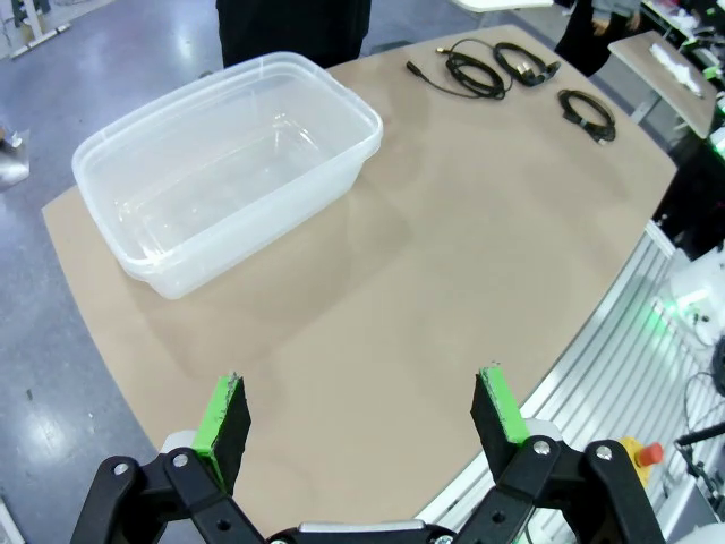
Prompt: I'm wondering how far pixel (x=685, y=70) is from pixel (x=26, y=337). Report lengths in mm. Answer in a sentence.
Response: It's about 2869 millimeters.

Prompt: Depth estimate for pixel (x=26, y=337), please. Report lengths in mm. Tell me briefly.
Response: 1164 millimeters.

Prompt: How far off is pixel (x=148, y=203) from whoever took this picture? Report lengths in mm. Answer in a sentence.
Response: I'd estimate 474 millimeters.

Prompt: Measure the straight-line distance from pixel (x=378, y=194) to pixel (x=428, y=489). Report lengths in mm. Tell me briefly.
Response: Around 380 millimeters.

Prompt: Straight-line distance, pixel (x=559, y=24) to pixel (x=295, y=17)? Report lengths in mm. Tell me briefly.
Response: Looks like 3512 millimeters.

